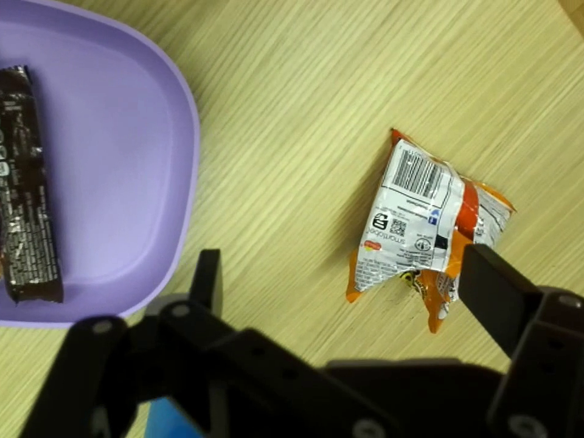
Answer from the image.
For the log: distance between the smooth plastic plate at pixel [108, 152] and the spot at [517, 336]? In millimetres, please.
About 241 millimetres.

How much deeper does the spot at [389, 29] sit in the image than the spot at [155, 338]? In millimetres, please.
About 186 millimetres.

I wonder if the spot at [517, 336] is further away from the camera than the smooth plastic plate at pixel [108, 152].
No.

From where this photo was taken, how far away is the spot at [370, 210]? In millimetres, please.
About 339 millimetres.

